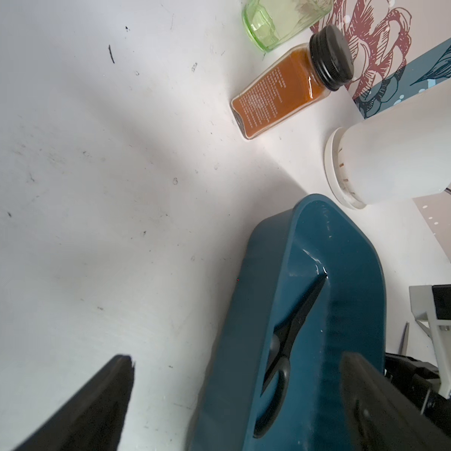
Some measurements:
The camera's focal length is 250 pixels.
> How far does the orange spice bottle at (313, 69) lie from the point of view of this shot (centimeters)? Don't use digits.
Twenty centimetres.
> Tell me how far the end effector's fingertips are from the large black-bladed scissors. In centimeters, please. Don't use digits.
Sixteen centimetres.
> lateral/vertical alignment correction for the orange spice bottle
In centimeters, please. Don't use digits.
Six centimetres to the right and ten centimetres up.
